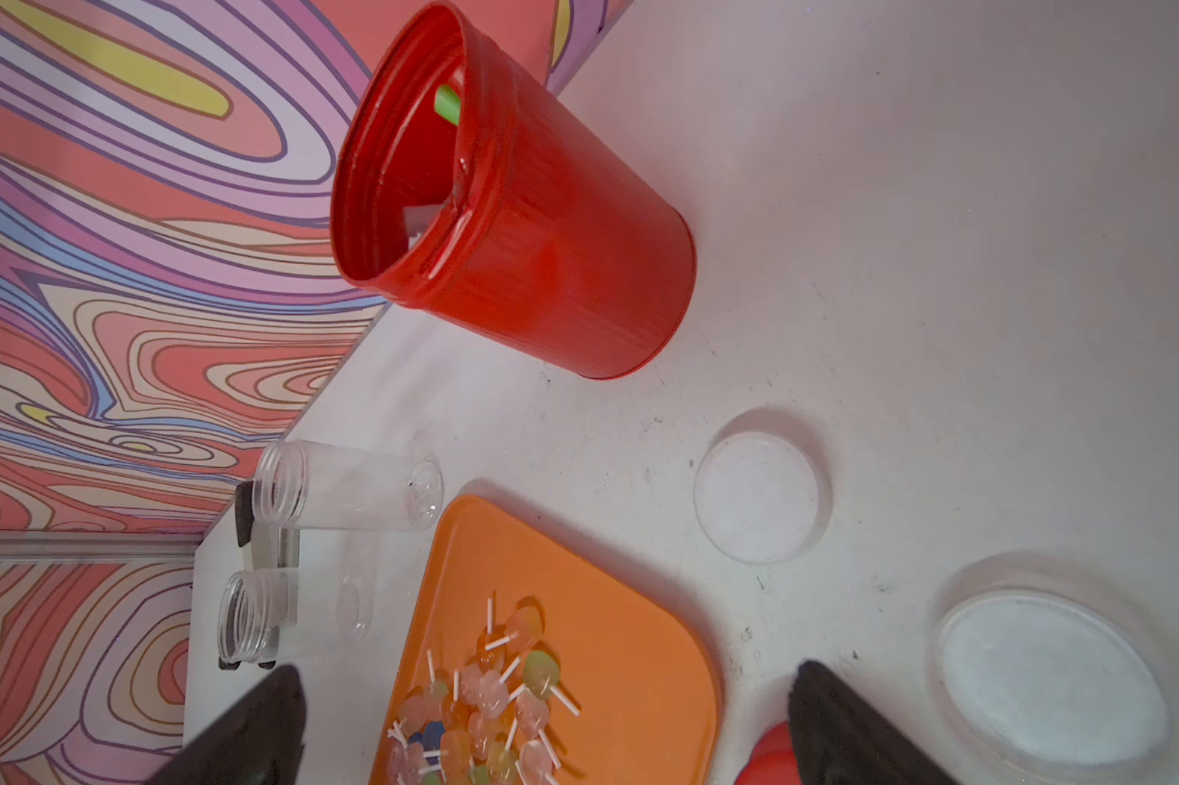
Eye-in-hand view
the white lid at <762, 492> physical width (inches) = 2.1
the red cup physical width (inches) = 4.0
